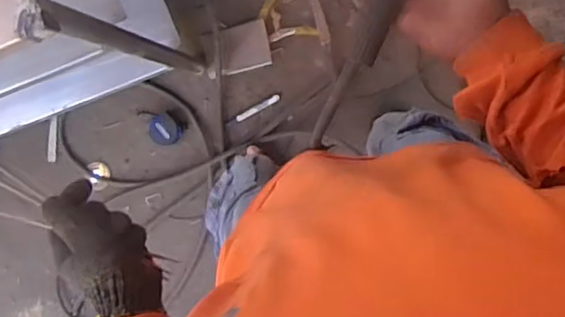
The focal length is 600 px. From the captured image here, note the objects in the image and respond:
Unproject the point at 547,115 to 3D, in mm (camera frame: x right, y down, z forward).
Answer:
(191, -31, 434)

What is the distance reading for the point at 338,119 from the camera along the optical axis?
1368 millimetres

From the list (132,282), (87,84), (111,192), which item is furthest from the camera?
(111,192)

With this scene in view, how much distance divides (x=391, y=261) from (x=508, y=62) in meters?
0.24

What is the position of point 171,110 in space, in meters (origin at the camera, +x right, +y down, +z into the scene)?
(-0.255, -0.111, 1.389)

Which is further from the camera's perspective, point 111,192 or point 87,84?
point 111,192

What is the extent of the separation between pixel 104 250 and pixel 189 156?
85.5cm

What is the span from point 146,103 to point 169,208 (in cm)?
25.1

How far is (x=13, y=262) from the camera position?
4.860ft

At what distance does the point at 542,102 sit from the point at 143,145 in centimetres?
110.3

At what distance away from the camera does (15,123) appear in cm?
125.6

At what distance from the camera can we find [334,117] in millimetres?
1373

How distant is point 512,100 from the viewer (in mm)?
448

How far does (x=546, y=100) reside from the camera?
1.426 feet

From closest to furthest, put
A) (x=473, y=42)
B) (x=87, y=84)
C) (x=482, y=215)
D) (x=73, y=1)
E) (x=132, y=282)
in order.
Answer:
1. (x=482, y=215)
2. (x=473, y=42)
3. (x=132, y=282)
4. (x=73, y=1)
5. (x=87, y=84)

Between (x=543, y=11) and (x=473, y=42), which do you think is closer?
(x=473, y=42)

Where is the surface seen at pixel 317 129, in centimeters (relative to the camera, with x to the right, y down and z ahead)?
(8.1, -6.6, 137.4)

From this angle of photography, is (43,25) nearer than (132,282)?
No

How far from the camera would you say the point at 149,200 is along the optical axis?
1.44 m

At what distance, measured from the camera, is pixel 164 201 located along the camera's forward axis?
143.6 centimetres

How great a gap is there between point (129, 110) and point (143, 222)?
0.898 feet

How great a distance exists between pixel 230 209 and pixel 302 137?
534 millimetres

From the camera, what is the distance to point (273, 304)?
287 mm
